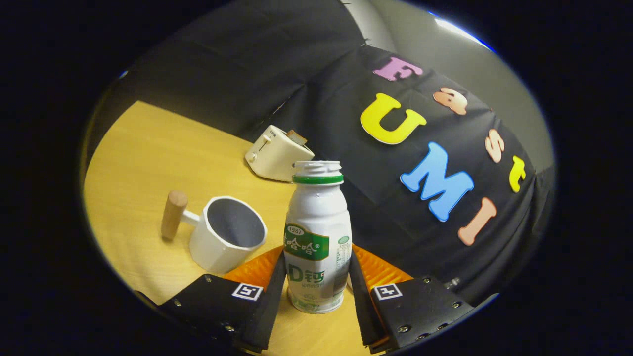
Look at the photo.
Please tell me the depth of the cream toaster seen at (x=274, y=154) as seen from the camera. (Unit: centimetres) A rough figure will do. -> 60 cm, roughly.
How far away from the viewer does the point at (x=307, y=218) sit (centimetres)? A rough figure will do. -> Depth: 11 cm.
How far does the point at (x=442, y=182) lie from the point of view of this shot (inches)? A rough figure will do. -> Close to 27 in.
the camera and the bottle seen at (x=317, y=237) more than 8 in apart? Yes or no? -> No
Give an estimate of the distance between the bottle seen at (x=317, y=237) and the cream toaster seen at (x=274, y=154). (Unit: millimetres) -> About 554 mm.
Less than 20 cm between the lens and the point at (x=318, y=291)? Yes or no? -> Yes
